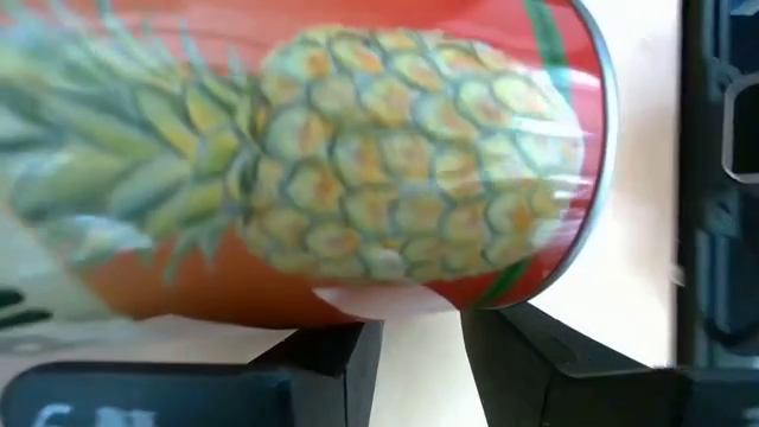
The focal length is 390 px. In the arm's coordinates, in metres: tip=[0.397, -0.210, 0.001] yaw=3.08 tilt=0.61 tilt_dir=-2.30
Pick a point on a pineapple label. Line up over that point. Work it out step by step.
Pineapple label: pixel (357, 155)
Where the gripper would land: (418, 284)
Error right in the image: about -0.033 m
Error up in the image: about 0.022 m
Image right, in the arm's axes = (cos(yaw), sin(yaw)) = (cos(3.08), sin(3.08)) = (-0.998, 0.062)
Image up, in the arm's axes = (-sin(yaw), cos(yaw)) = (-0.062, -0.998)
Move = error right * image right + error up * image up = -0.033 * (-0.998, 0.062) + 0.022 * (-0.062, -0.998) = (0.032, -0.024) m
New position = tip + move = (0.397, -0.210) + (0.032, -0.024) = (0.429, -0.234) m
Distance to move = sqrt(0.032^2 + (-0.024)^2) = 0.040 m
Lined up before moving (within 0.02 m)? 0.040 >= 0.02, so no
